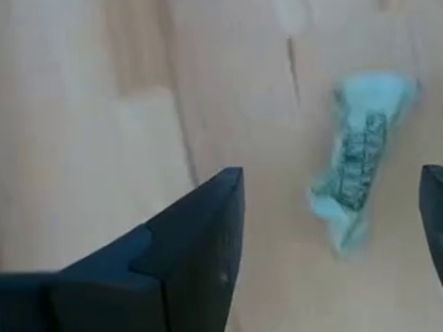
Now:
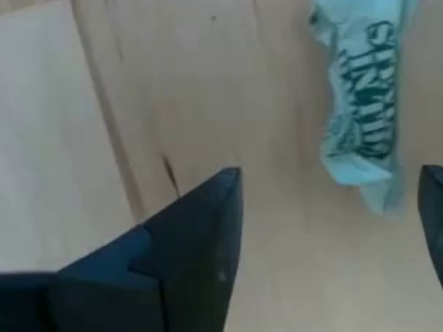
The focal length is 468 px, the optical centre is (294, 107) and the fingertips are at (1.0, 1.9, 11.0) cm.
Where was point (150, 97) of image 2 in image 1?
[223, 160]
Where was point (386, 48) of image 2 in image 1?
[374, 133]
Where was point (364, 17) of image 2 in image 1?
[366, 108]
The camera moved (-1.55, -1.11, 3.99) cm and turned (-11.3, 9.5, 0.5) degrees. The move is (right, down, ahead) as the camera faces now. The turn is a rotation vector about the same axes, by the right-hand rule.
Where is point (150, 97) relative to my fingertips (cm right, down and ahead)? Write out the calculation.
Match in image 1: (223, 160)
Lens distortion: small
Corrected for the turn = (223, 160) rotated by (11.3, -9.5, -0.5) degrees = (141, 68)
Disparity in y = 68 - 97 = -29 px
Pixels from centre = 68 - 107 = -39 px
Depth = (focal length * move down - pixels from centre * move ahead) / disparity = (468 * (-1.11) - (-39) * 3.99) / (-29) = (-519.48 - (-155.61)) / (-29) = -363.87 / (-29) = 12.5 cm
Right of the camera = (x - centre x) * depth / focal length = (150 - 294) * 12.5 / 468 = -3.8 cm
Down from the camera = (y - centre y) * depth / focal length = (97 - 107) * 12.5 / 468 = -0.3 cm
From the fingertips = (right, down, depth) - fingertips = (-3.8, -0.3, 12.5) - (1.0, 1.9, 11.0) = (-4.8, -2.2, 1.5) cm
Would the fingertips close on that exact spot? no
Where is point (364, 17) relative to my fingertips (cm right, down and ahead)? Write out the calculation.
Match in image 1: (366, 108)
Lens distortion: small
Corrected for the turn = (366, 108) rotated by (11.3, -9.5, -0.5) degrees = (288, 15)
Disparity in x = 288 - 364 = -76 px
Pixels from centre = 288 - 294 = -6 px
Depth = (focal length * move right - pixels from centre * move ahead) / disparity = (468 * (-1.55) - (-6) * 3.99) / (-76) = (-725.4 - (-23.94)) / (-76) = -701.46 / (-76) = 9.2 cm
Right of the camera = (x - centre x) * depth / focal length = (364 - 294) * 9.2 / 468 = 1.4 cm
Down from the camera = (y - centre y) * depth / focal length = (17 - 107) * 9.2 / 468 = -1.8 cm
From the fingertips = (right, down, depth) - fingertips = (1.4, -1.8, 9.2) - (1.0, 1.9, 11.0) = (0.4, -3.7, -1.8) cm
Would the fingertips close on that exact spot? no
